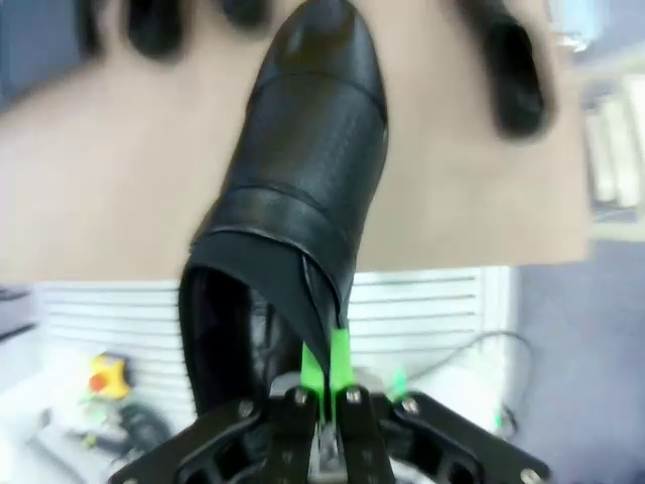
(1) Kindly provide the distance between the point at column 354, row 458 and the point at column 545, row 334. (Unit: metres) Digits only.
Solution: 1.545
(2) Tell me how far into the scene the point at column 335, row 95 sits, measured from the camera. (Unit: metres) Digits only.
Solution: 0.166
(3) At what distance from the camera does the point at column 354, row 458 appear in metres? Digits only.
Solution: 0.084
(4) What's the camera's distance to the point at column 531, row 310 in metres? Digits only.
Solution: 1.288
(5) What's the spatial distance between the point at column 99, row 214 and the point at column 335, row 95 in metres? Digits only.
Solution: 0.479
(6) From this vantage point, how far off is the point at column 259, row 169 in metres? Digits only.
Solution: 0.149
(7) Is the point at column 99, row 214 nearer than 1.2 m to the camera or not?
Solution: Yes.
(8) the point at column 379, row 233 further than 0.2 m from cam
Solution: Yes.
